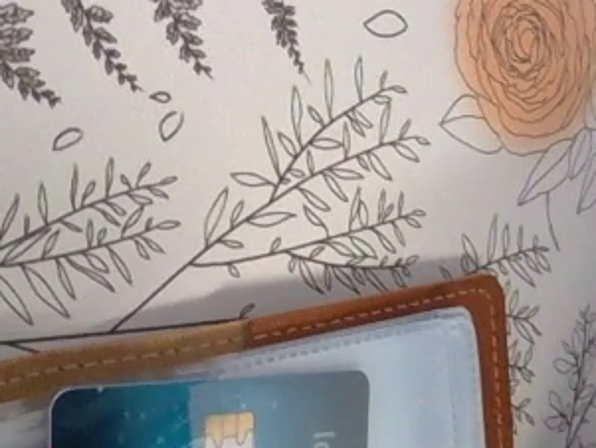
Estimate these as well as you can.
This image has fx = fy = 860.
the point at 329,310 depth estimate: 146 millimetres
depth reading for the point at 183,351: 129 millimetres
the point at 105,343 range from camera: 124 millimetres
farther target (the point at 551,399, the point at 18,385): the point at 551,399
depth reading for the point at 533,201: 176 millimetres
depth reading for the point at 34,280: 118 millimetres
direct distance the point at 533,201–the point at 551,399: 41 millimetres
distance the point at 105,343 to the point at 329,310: 40 millimetres
